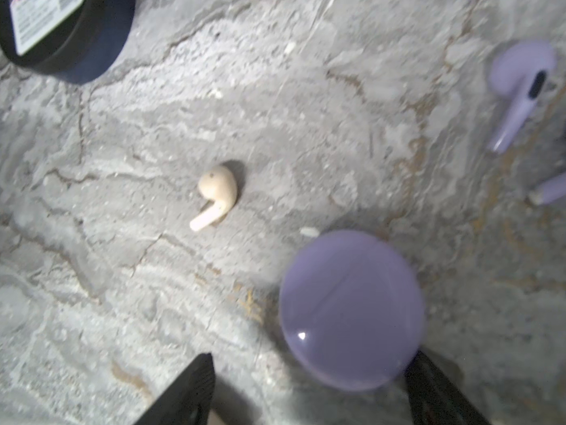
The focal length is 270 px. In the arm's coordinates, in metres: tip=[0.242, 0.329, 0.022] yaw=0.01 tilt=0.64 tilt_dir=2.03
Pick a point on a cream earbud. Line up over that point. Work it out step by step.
Cream earbud: pixel (215, 194)
Going straight down, the gripper lands at: (313, 370)
Offset right in the picture ≈ -0.045 m
Offset up in the picture ≈ 0.060 m
Picture right, in the arm's axes = (cos(yaw), sin(yaw)) = (cos(0.01), sin(0.01)) = (1.000, 0.010)
Picture up, in the arm's axes = (-sin(yaw), cos(yaw)) = (-0.010, 1.000)
Move = offset right × picture right + offset up × picture up = -0.045 × (1.000, 0.010) + 0.060 × (-0.010, 1.000) = (-0.046, 0.060) m
Target = tip + move = (0.242, 0.329) + (-0.046, 0.060) = (0.196, 0.389) m
Length of the move = √((-0.046)² + 0.060²) = 0.076 m
Lined up before the move (within 0.02 m)? 0.076 ≥ 0.02, so no
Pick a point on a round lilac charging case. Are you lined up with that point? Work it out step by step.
Round lilac charging case: pixel (352, 309)
Going straight down, the gripper lands at: (313, 370)
Offset right in the picture ≈ 0.015 m
Offset up in the picture ≈ 0.021 m
Picture right, in the arm's axes = (cos(yaw), sin(yaw)) = (cos(0.01), sin(0.01)) = (1.000, 0.010)
Picture up, in the arm's axes = (-sin(yaw), cos(yaw)) = (-0.010, 1.000)
Move = offset right × picture right + offset up × picture up = 0.015 × (1.000, 0.010) + 0.021 × (-0.010, 1.000) = (0.015, 0.021) m
Target = tip + move = (0.242, 0.329) + (0.015, 0.021) = (0.257, 0.350) m
Length of the move = √(0.015² + 0.021²) = 0.026 m
Lined up (within 0.02 m)? 0.026 ≥ 0.02, so no
